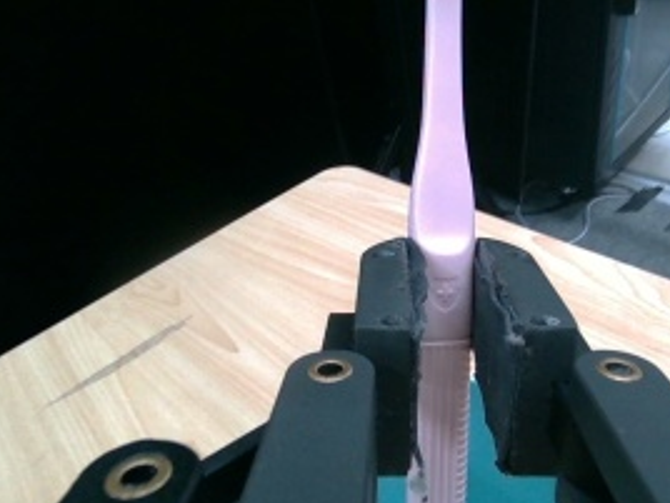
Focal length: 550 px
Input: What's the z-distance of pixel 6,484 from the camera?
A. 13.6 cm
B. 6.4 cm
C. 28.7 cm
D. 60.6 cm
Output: C.
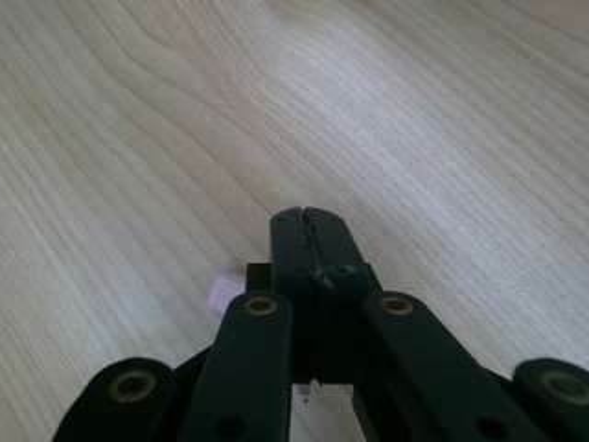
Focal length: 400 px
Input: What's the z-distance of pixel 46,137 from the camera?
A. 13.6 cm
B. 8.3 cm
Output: A.
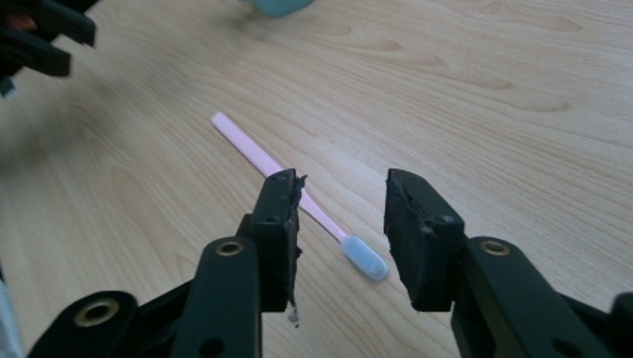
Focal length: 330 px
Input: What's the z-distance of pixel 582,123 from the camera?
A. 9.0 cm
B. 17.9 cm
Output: B.
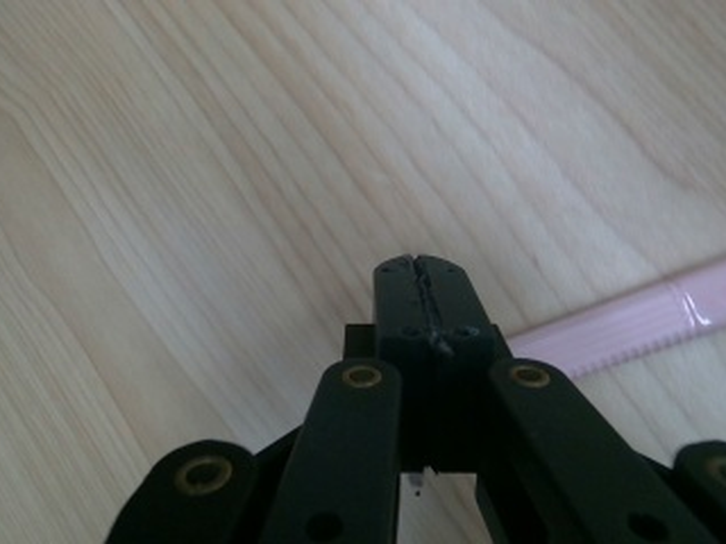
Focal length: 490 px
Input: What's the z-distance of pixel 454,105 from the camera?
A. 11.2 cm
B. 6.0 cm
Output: A.
